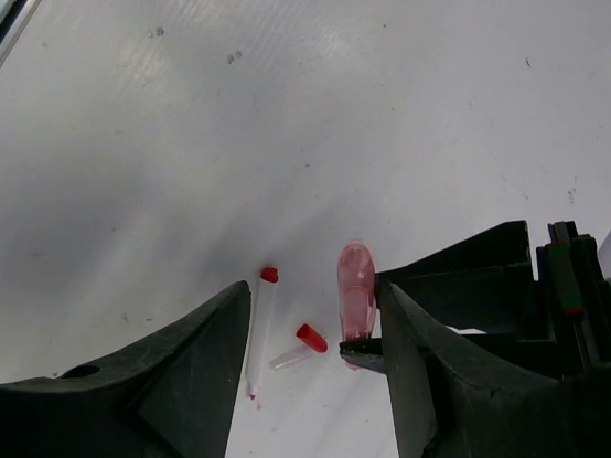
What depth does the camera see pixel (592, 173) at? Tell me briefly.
Estimated at 529 millimeters.
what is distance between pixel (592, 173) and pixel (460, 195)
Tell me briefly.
Around 258 millimeters, point to point.
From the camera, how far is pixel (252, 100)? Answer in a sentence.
Its depth is about 261 millimeters.
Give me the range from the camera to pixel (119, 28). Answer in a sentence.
The depth is 213 millimeters.
